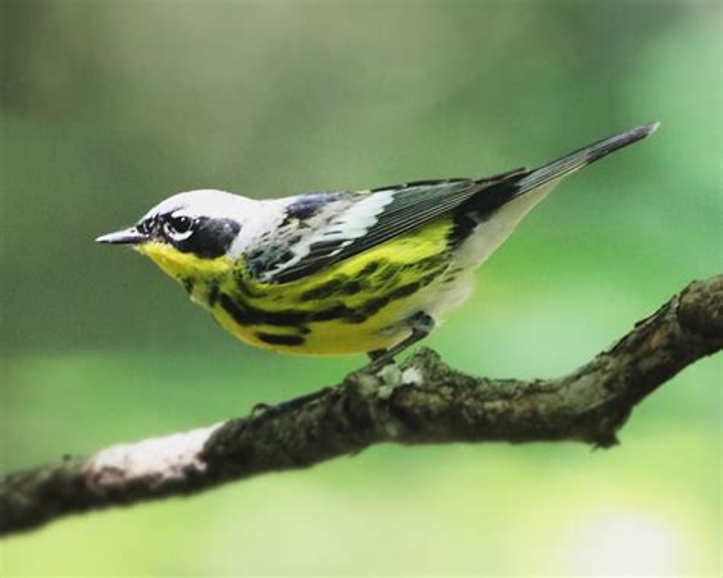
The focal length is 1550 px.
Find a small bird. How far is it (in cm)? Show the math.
Location: (343, 255)
Opposite edges: (101, 241), (655, 127)
Apparent size = √((655 − 101)² + (241 − 127)²) = 566 px
Real size ≈ 12.2 cm
Distance from the camera = focal length × real size / apparent size = 1550 × 12.2 / 566 = 33.4 cm
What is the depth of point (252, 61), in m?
0.392
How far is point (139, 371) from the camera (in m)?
0.356
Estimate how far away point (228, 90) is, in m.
0.387
